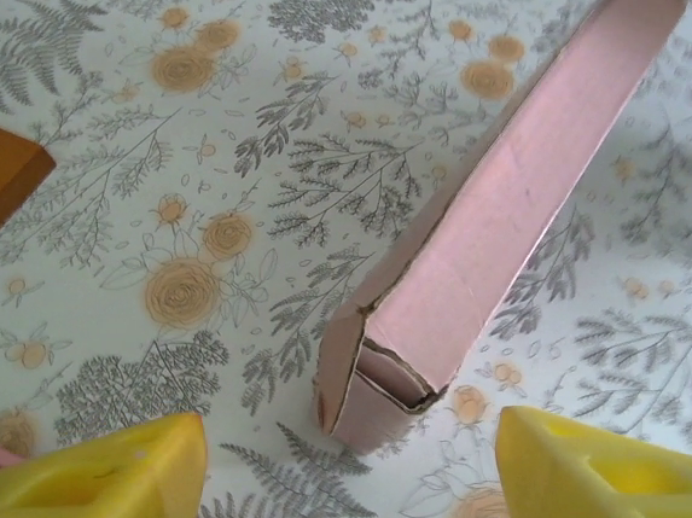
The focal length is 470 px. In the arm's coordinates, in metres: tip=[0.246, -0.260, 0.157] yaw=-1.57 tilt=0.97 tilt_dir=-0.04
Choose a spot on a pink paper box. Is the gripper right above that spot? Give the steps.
Pink paper box: pixel (395, 344)
Where the gripper would land: (336, 486)
Error right in the image ~ 0.010 m
Error up in the image ~ 0.019 m
Image right, in the arm's axes = (cos(yaw), sin(yaw)) = (cos(-1.57), sin(-1.57)) = (0.001, -1.000)
Image up, in the arm's axes = (-sin(yaw), cos(yaw)) = (1.000, 0.001)
Move = error right * image right + error up * image up = 0.010 * (0.001, -1.000) + 0.019 * (1.000, 0.001) = (0.019, -0.010) m
Goal = tip + move = (0.246, -0.260) + (0.019, -0.010) = (0.265, -0.270) m
Distance to move = sqrt(0.019**2 + (-0.010)**2) = 0.021 m
Lined up (within 0.02 m)? 0.021 >= 0.02, so no
